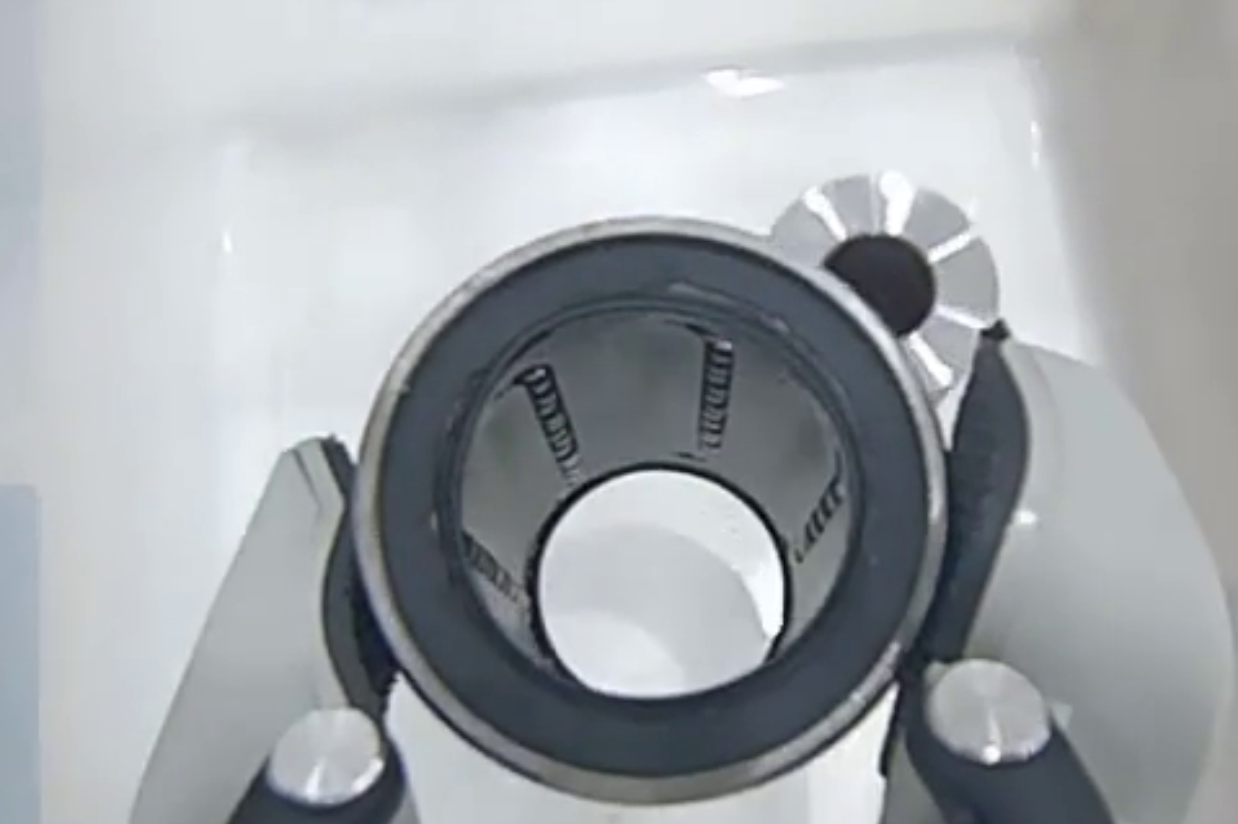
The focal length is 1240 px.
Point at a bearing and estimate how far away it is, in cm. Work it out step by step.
Pixel: (471, 683)
Edge pixels: (352, 512), (944, 512)
Span in the image = 944 - 352 = 592 px
Actual span ≈ 5.1 cm
Distance = focal length * actual span / span in the image = 1240 * 5.1 / 592 = 10.7 cm
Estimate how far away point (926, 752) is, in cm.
8.7
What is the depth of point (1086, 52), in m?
0.243
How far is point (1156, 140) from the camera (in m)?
0.218
